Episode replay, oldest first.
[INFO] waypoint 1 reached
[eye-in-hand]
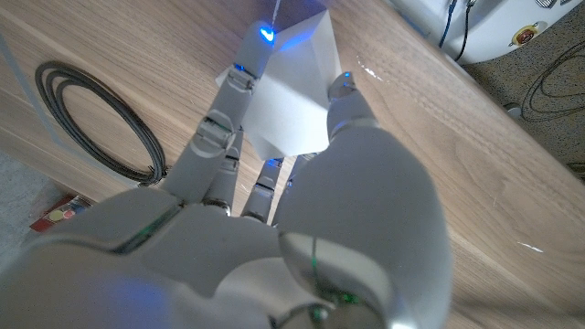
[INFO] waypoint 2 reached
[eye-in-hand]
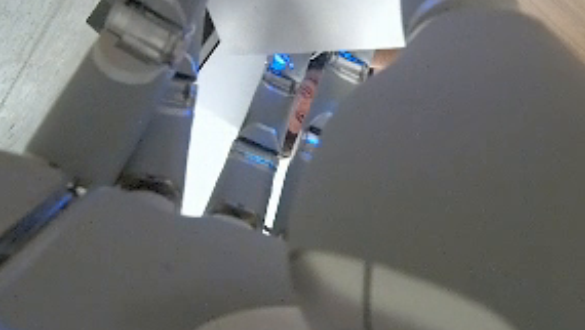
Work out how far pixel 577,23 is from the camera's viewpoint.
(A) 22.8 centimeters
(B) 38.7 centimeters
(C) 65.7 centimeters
(C) 65.7 centimeters
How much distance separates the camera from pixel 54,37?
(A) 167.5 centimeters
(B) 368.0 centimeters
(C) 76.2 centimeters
(A) 167.5 centimeters
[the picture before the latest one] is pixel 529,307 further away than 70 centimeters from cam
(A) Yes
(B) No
(B) No
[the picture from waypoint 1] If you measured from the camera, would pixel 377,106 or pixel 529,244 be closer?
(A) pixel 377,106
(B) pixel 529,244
(A) pixel 377,106
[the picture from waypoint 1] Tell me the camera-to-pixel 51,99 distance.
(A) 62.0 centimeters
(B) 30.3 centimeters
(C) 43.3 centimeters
(B) 30.3 centimeters
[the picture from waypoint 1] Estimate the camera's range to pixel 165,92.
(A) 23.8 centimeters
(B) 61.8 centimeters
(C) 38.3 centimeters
(A) 23.8 centimeters
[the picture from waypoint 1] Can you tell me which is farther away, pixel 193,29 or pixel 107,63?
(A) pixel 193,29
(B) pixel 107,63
(B) pixel 107,63
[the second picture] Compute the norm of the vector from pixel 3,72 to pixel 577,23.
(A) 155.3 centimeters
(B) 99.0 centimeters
(A) 155.3 centimeters
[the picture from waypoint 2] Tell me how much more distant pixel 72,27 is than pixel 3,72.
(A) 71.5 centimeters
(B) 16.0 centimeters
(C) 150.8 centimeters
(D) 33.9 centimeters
(D) 33.9 centimeters
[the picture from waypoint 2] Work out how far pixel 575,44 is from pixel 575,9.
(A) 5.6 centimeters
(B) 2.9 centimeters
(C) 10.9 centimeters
(C) 10.9 centimeters
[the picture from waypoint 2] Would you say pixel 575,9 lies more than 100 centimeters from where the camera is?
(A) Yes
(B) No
(B) No
